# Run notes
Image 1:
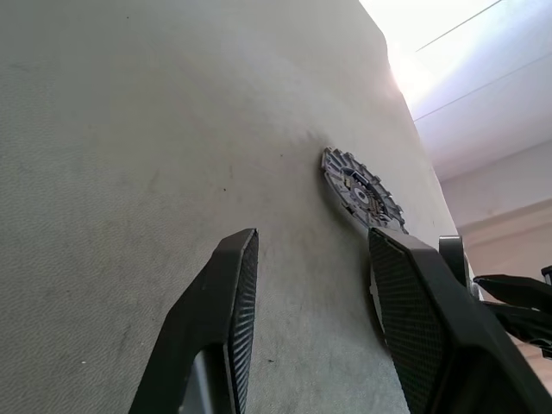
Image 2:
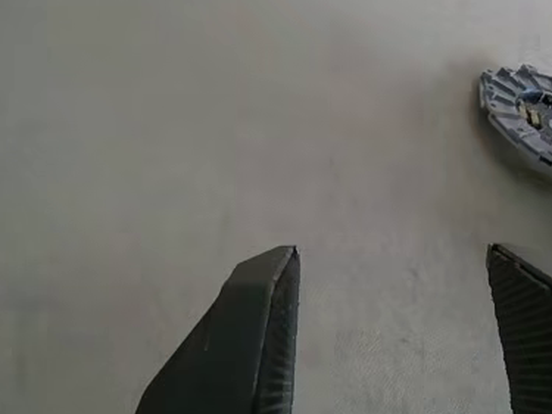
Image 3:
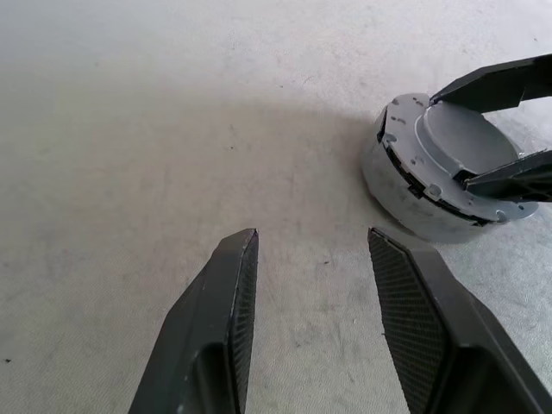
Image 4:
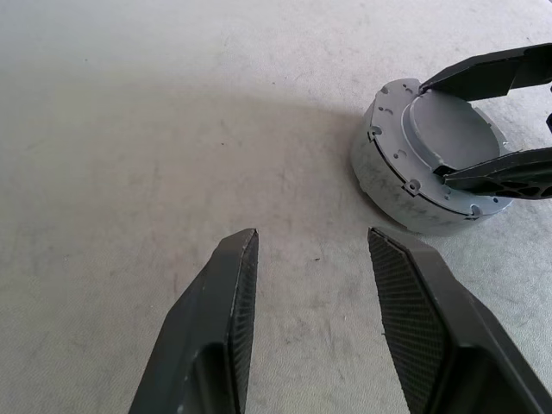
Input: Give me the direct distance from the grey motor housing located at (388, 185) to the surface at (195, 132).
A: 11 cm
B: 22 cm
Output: A
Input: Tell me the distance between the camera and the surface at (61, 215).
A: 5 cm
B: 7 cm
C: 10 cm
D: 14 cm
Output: D
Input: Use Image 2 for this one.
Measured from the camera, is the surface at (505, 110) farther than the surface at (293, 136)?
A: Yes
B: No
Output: A
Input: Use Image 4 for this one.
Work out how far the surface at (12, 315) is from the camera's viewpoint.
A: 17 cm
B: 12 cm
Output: B
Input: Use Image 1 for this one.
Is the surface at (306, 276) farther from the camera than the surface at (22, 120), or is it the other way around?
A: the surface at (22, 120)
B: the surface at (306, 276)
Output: B
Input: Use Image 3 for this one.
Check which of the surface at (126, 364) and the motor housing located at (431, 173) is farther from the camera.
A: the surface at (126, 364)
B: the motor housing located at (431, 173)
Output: B
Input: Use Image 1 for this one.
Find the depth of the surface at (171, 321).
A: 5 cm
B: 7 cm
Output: B
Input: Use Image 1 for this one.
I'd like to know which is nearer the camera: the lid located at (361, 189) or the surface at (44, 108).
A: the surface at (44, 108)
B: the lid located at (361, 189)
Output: A
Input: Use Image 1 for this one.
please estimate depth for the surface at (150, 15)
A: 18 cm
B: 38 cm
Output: A
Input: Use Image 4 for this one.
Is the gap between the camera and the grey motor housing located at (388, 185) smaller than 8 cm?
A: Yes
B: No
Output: B
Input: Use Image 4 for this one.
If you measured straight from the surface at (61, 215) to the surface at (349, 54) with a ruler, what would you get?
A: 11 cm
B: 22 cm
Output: B
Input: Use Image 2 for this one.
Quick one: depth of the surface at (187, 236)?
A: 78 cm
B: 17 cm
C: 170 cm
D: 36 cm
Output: B
